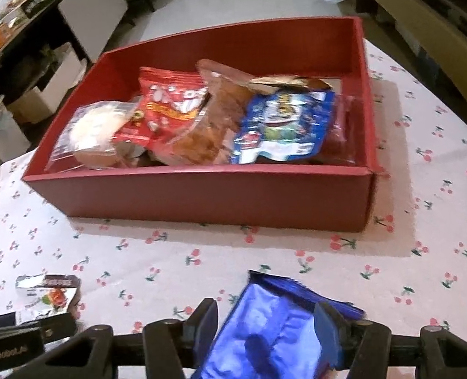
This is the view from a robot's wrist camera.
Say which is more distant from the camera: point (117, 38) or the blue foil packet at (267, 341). Point (117, 38) is more distant.
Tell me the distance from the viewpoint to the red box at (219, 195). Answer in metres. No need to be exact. About 0.20 metres from the camera.
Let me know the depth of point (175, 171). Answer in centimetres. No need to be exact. Roughly 19 centimetres from the viewpoint.
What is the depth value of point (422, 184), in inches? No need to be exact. 9 inches, roughly.
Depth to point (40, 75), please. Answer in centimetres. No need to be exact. Depth: 79 centimetres.
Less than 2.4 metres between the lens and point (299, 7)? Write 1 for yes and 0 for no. 1
